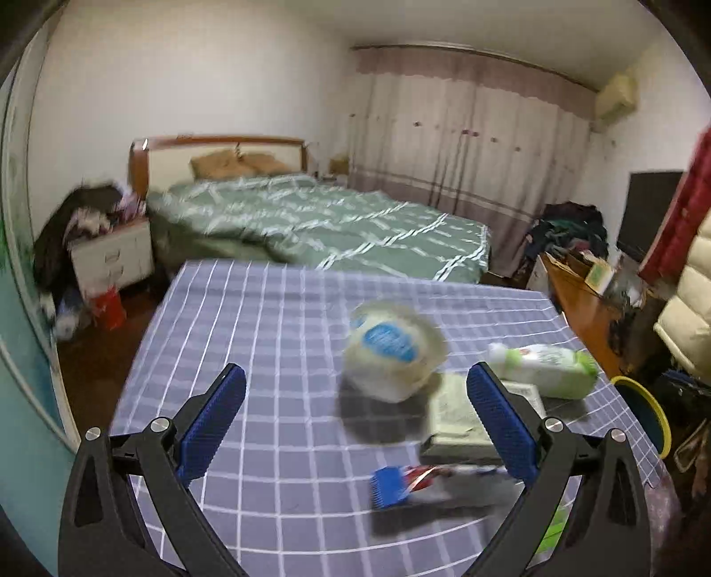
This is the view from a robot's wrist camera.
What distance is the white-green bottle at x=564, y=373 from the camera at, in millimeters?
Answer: 229
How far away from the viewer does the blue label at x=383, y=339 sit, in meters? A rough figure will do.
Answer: 0.21
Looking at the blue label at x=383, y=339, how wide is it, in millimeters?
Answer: 24
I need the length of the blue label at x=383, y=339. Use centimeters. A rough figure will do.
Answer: 4
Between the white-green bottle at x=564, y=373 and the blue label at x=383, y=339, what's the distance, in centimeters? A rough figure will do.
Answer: 22
